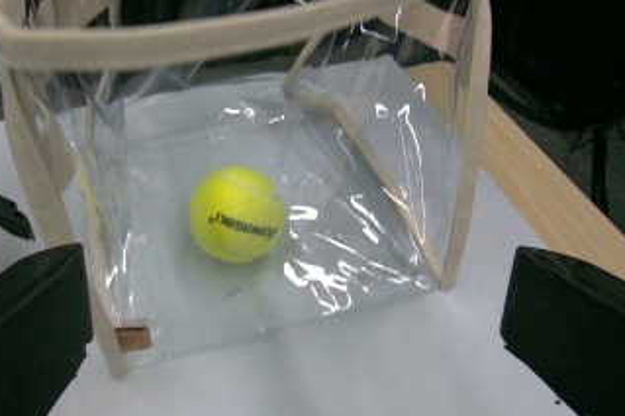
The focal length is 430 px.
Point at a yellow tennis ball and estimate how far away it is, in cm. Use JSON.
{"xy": [234, 216], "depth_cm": 27.4}
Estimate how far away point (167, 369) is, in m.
0.274
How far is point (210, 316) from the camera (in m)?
0.297
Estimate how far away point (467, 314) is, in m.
0.307
